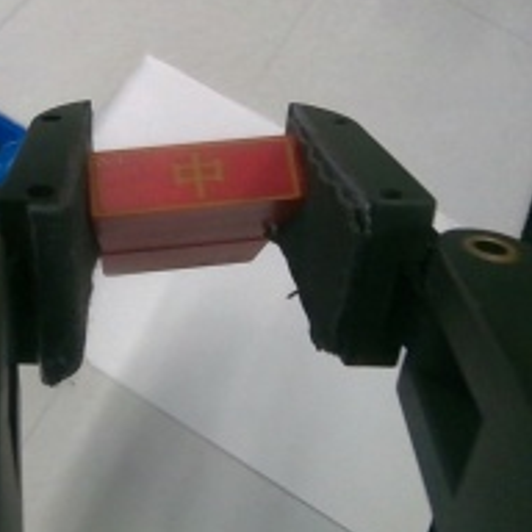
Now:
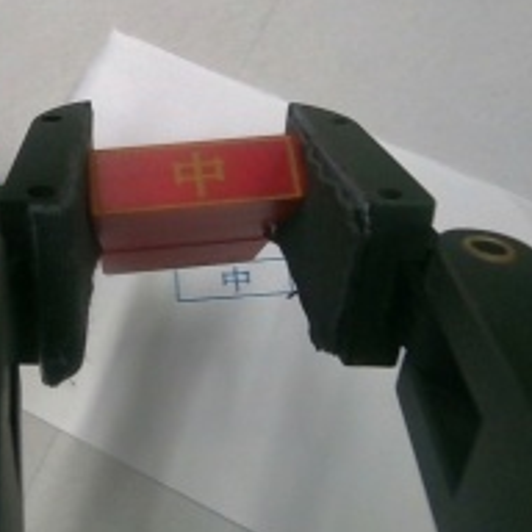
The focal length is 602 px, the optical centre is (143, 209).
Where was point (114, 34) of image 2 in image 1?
[148, 58]
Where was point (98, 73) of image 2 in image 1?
[131, 88]
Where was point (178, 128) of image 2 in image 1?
[193, 138]
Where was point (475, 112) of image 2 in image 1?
[427, 153]
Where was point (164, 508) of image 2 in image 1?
[157, 425]
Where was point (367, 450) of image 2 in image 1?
[317, 399]
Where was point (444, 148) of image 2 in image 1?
hidden
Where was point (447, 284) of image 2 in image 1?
on the gripper
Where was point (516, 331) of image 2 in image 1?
on the gripper
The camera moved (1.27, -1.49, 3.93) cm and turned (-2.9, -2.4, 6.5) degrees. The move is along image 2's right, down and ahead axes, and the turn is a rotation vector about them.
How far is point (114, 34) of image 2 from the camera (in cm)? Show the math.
Match in image 1: (148, 58)
Lens distortion: small
With the camera's turn undone = (148, 58) rotated by (2.9, 2.4, -6.5) degrees = (154, 24)
Parallax in x = 154 - 114 = 40 px
Pixels from centre = 154 - 143 = 11 px
Depth = (focal length * move right - pixels from centre * move ahead) / parallax = (602 * 1.27 - 11 * 3.93) / 40 = (764.54 - 43.23) / 40 = 721.31 / 40 = 18.0 cm
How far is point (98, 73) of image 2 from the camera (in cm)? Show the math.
Match in image 1: (131, 88)
Lens distortion: small
With the camera's turn undone = (131, 88) rotated by (2.9, 2.4, -6.5) degrees = (141, 57)
Parallax in x = 141 - 98 = 43 px
Pixels from centre = 141 - 143 = -2 px
Depth = (focal length * move right - pixels from centre * move ahead) / parallax = (602 * 1.27 - (-2) * 3.93) / 43 = (764.54 - (-7.86)) / 43 = 772.4 / 43 = 18.0 cm
